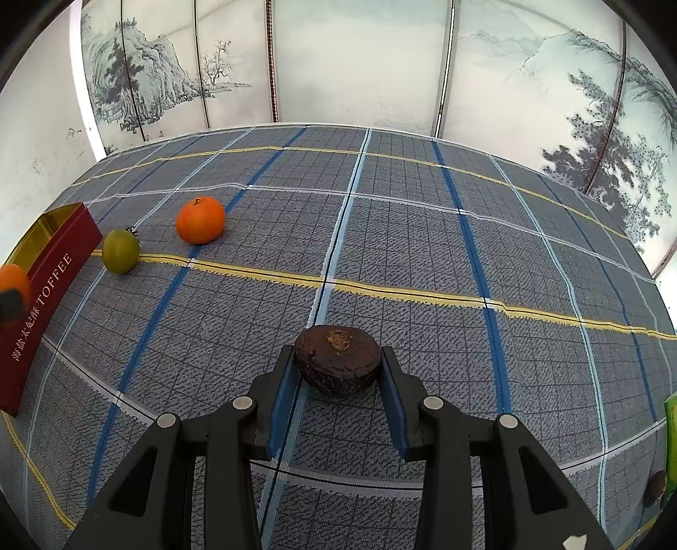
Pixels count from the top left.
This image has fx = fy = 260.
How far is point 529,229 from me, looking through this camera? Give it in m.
Point 529,229 sits about 0.208 metres away.

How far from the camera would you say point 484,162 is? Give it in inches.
It's 12.4 inches away.

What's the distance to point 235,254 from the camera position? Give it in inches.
Point 235,254 sits about 6.9 inches away.

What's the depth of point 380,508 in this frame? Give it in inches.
3.2 inches from the camera.

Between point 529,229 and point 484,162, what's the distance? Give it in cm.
approx 17.0 centimetres

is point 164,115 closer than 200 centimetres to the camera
Yes.

